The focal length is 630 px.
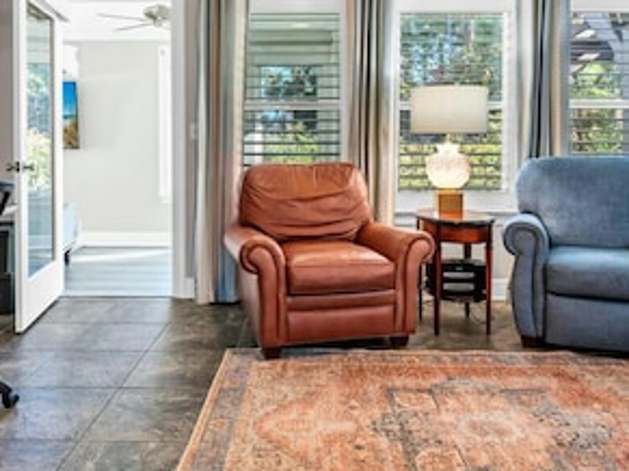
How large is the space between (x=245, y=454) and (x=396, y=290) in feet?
4.12

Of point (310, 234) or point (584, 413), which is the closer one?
point (584, 413)

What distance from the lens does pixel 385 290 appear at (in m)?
3.22

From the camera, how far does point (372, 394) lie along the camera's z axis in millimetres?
2751

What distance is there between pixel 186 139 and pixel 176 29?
0.74 metres

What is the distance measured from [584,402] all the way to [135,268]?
3767 millimetres

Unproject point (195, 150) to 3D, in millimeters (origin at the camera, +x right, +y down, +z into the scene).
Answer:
(-796, -584, 4184)

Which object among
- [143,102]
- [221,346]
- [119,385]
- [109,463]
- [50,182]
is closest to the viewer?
[109,463]

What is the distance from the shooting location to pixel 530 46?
394 cm

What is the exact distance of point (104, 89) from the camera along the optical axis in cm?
678

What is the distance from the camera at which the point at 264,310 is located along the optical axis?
3.12m

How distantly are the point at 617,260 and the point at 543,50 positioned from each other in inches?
58.2

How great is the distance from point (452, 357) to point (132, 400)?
4.94ft

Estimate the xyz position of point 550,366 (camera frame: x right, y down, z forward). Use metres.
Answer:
(1.10, 0.59, 3.07)

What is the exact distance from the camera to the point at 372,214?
4005 mm

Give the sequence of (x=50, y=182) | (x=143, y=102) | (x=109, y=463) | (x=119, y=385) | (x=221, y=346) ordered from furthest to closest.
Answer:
(x=143, y=102) → (x=50, y=182) → (x=221, y=346) → (x=119, y=385) → (x=109, y=463)

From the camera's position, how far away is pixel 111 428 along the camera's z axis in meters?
2.47

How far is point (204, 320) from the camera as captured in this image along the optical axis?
385cm

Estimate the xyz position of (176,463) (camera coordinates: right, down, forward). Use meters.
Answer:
(-0.46, 0.74, 2.22)

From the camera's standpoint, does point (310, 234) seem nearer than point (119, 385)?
No

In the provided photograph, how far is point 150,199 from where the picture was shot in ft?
22.7

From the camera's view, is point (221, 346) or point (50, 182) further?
point (50, 182)

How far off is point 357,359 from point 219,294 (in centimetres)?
136
